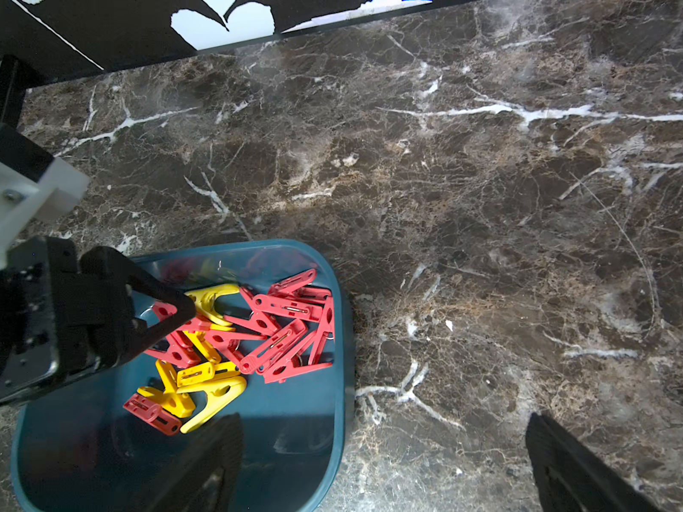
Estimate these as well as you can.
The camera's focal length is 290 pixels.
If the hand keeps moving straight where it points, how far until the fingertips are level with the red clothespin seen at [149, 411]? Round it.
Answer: 10cm
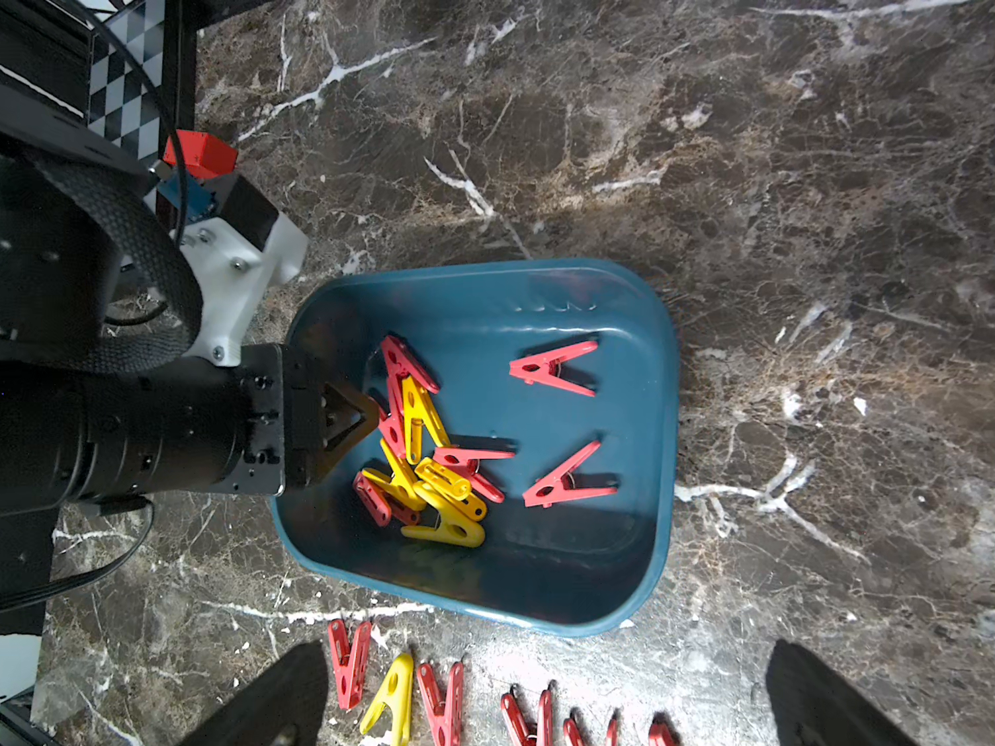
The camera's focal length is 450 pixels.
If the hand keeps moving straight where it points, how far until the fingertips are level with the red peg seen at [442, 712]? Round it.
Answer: 11cm
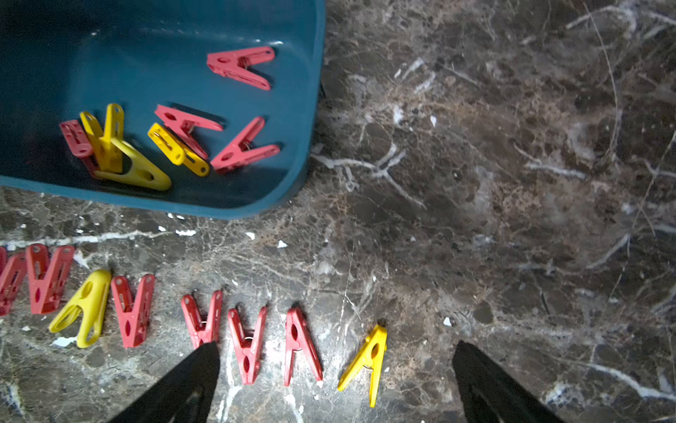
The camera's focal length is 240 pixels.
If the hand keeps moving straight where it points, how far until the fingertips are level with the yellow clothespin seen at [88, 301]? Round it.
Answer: 8cm
